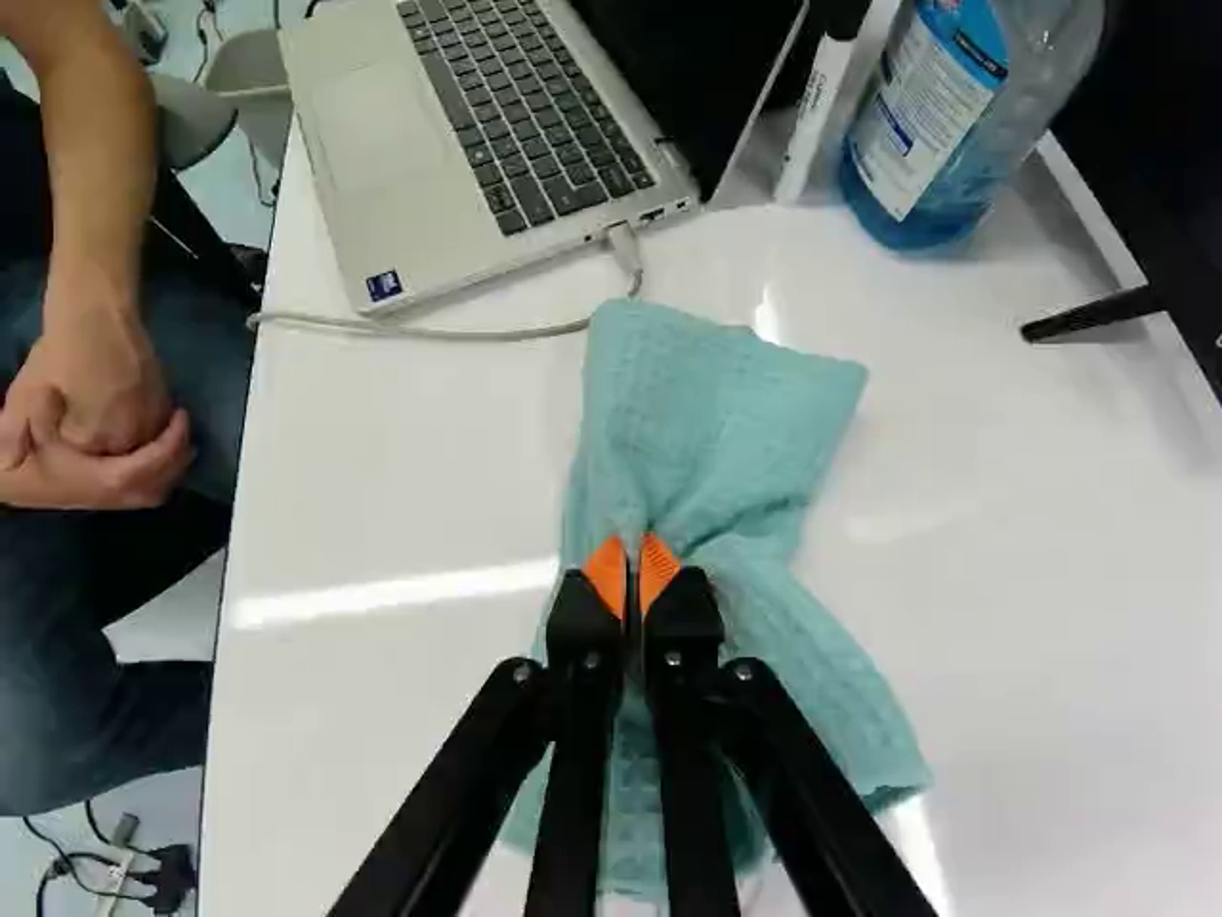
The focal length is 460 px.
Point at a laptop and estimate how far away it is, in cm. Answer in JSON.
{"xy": [485, 134], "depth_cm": 30.1}
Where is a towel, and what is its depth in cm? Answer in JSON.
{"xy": [715, 425], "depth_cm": 20.4}
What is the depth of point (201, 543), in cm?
59.1
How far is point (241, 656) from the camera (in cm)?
20.4
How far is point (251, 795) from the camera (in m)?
0.185
